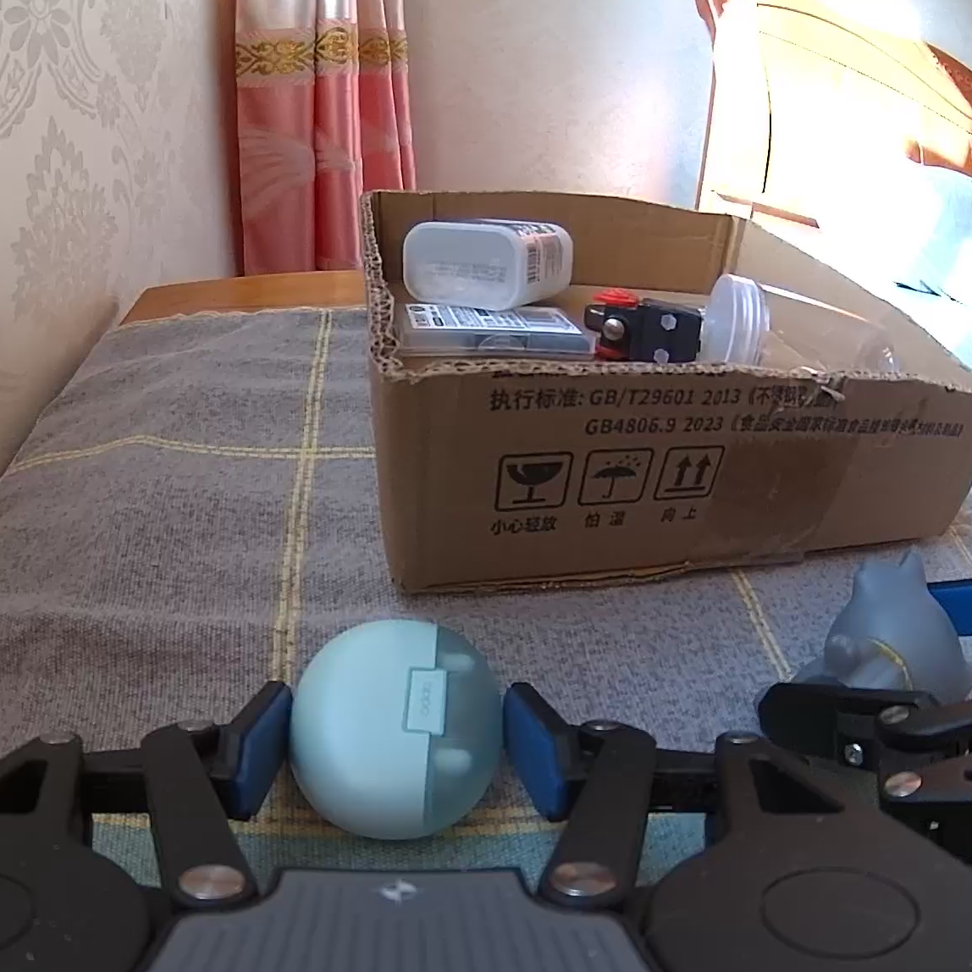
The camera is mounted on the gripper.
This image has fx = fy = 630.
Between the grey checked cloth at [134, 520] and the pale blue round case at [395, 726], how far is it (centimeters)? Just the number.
13.4

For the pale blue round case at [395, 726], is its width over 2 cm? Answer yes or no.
yes

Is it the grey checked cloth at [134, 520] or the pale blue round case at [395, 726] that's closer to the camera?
pale blue round case

